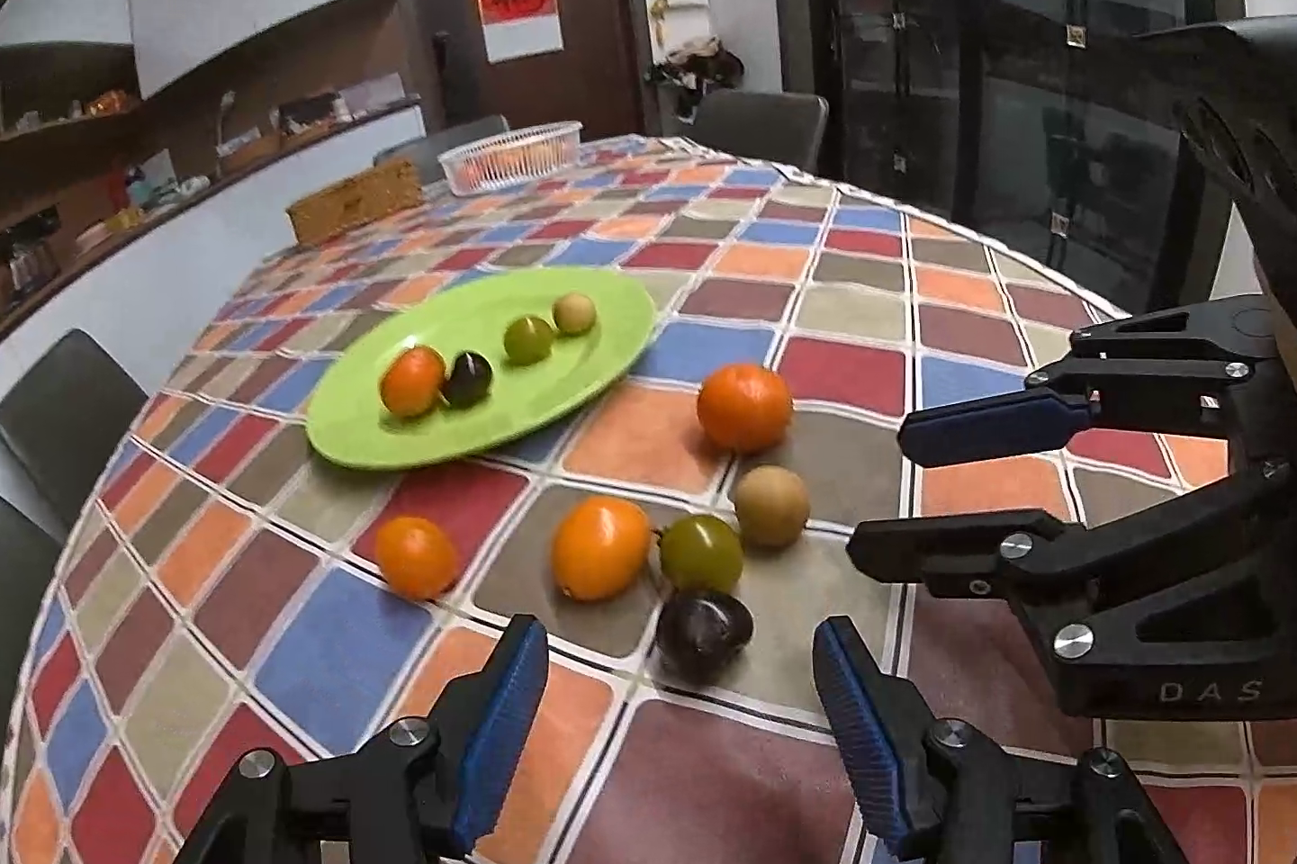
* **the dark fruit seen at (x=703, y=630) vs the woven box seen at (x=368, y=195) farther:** the woven box
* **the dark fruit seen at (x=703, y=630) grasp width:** 27 mm
